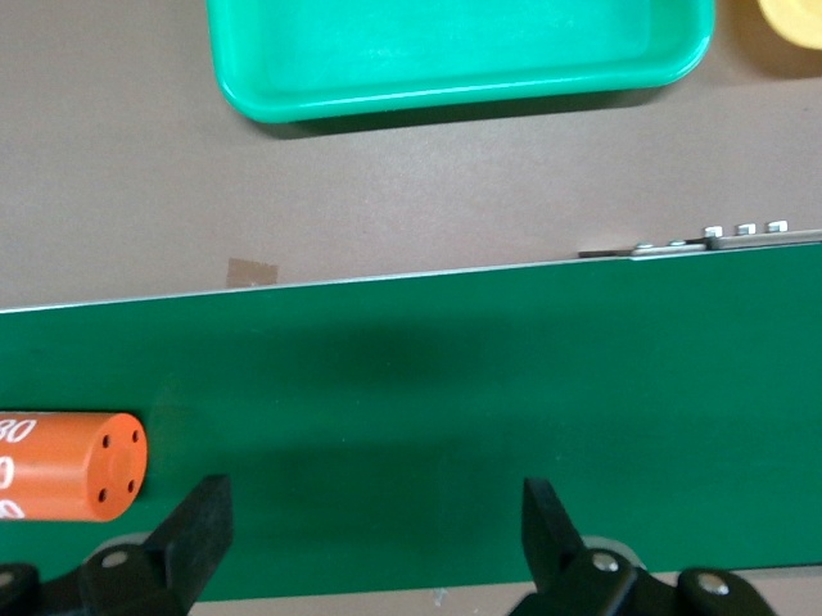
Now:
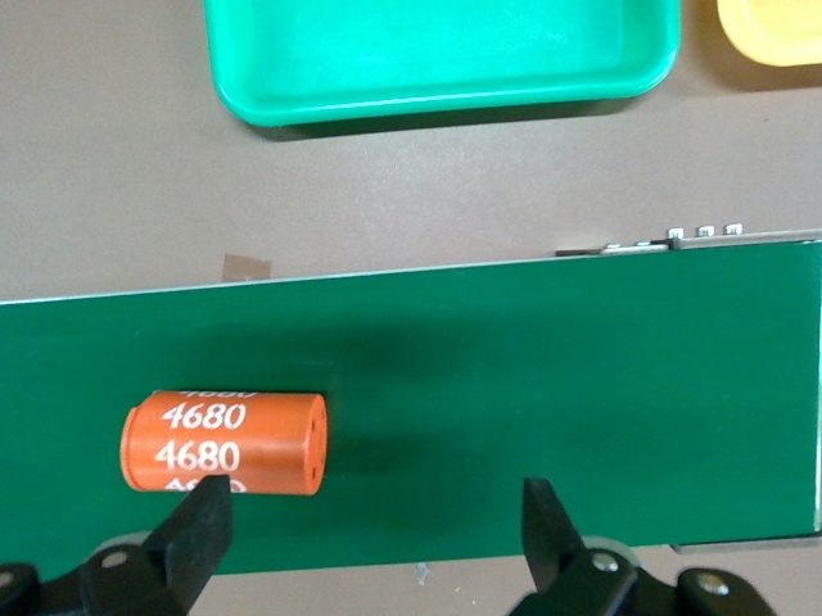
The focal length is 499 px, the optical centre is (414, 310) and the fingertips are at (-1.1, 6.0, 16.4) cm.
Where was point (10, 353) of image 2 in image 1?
[2, 365]
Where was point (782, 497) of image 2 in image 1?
out of view
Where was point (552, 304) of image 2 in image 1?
[578, 310]
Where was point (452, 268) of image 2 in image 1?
[468, 272]
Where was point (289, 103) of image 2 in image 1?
[295, 98]
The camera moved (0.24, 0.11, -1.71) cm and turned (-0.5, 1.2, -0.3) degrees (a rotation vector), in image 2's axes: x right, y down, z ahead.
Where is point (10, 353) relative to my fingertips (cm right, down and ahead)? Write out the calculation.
Same point in image 1: (2, 365)
Lens distortion: small
Without the rotation = (2, 365) rotated by (0.5, -1.2, 0.3) degrees = (-16, 359)
Shift in x = -16 - 10 = -26 px
Pixels from centre = -16 - 414 = -430 px
Depth = (focal length * move right - pixels from centre * move ahead) / shift = (499 * 0.24 - (-430) * (-1.71)) / (-26) = (119.76 - 735.3) / (-26) = -615.54 / (-26) = 23.7 cm
Right of the camera ~ -19.4 cm
Down from the camera ~ 2.1 cm
Offset = (right, down, depth) - fingertips = (-19.4, 2.1, 23.7) - (-1.1, 6.0, 16.4) = (-18.3, -3.9, 7.3) cm
Would the fingertips close on that exact spot? no
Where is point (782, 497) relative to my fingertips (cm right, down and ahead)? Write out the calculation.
Same point in image 1: out of view, so can't triangulate
Estimated depth ~ 24.8 cm
Right of the camera ~ 18.6 cm
Down from the camera ~ 9.4 cm
Offset = (right, down, depth) - fingertips = (18.6, 9.4, 24.8) - (-1.1, 6.0, 16.4) = (19.7, 3.4, 8.4) cm
Would the fingertips close on that exact spot? no
